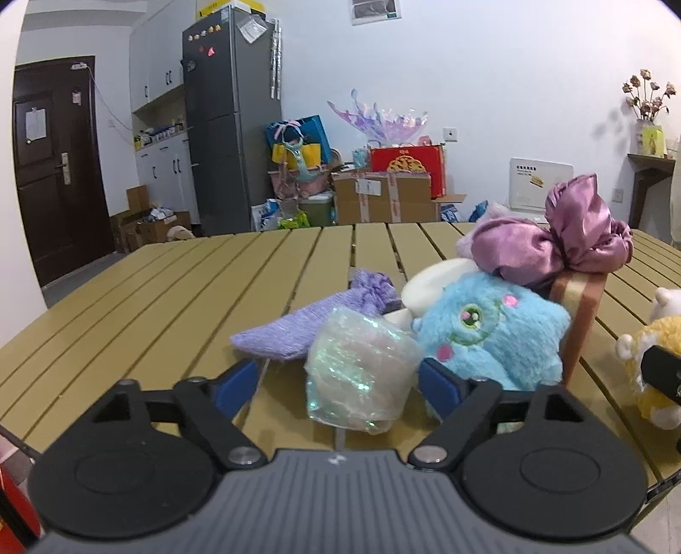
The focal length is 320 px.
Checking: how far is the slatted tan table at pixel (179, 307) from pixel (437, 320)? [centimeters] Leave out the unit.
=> 28.3
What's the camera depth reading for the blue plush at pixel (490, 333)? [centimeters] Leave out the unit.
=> 15.0
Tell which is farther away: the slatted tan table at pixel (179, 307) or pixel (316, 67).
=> pixel (316, 67)
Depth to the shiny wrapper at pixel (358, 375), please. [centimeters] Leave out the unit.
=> 14.3
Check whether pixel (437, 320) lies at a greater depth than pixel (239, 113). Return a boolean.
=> False
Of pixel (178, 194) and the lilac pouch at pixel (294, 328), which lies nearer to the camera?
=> lilac pouch at pixel (294, 328)
